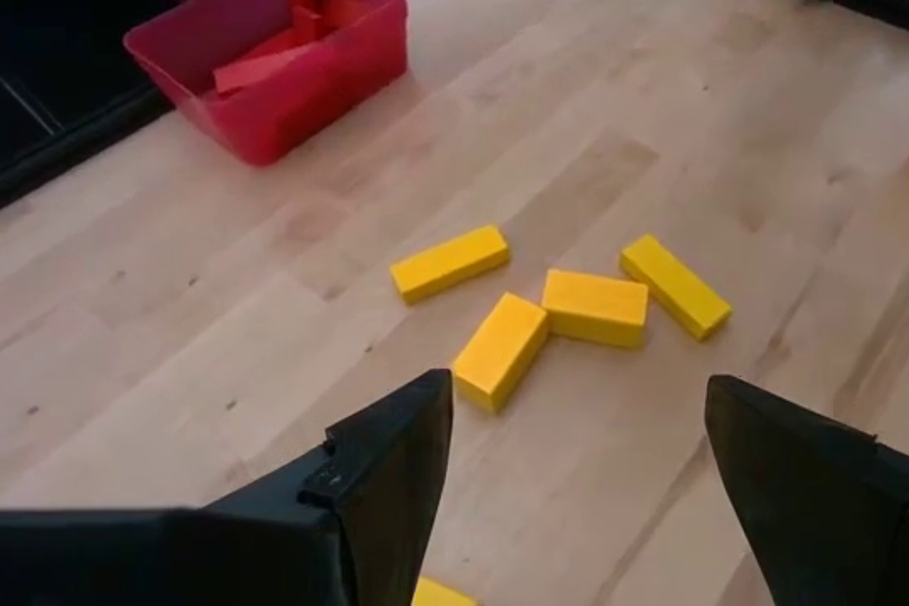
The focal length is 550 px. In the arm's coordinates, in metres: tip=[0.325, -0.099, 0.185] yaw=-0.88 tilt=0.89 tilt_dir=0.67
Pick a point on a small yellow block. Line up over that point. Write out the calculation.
Small yellow block: pixel (596, 305)
Spot straight below the gripper: (540, 542)
Offset right in the picture ≈ 0.034 m
Offset up in the picture ≈ 0.124 m
Picture right, in the arm's axes = (cos(yaw), sin(yaw)) = (cos(-0.88), sin(-0.88)) = (0.637, -0.771)
Picture up, in the arm's axes = (-sin(yaw), cos(yaw)) = (0.771, 0.637)
Move = offset right · picture right + offset up · picture up = 0.034 · (0.637, -0.771) + 0.124 · (0.771, 0.637) = (0.117, 0.053) m
New position = tip + move = (0.325, -0.099) + (0.117, 0.053) = (0.442, -0.046) m
Distance to move = √(0.117² + 0.053²) = 0.128 m
Lined up to begin with (within 0.02 m)? 0.128 ≥ 0.02, so no
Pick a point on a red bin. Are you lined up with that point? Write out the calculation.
Red bin: pixel (260, 120)
Spot straight below the gripper: (540, 542)
Offset right in the picture ≈ -0.200 m
Offset up in the picture ≈ 0.277 m
Picture right, in the arm's axes = (cos(yaw), sin(yaw)) = (cos(-0.88), sin(-0.88)) = (0.637, -0.771)
Picture up, in the arm's axes = (-sin(yaw), cos(yaw)) = (0.771, 0.637)
Move = offset right · picture right + offset up · picture up = -0.200 · (0.637, -0.771) + 0.277 · (0.771, 0.637) = (0.086, 0.331) m
New position = tip + move = (0.325, -0.099) + (0.086, 0.331) = (0.411, 0.232) m
Distance to move = √(0.086² + 0.331²) = 0.342 m
Lined up (within 0.02 m)? 0.342 ≥ 0.02, so no
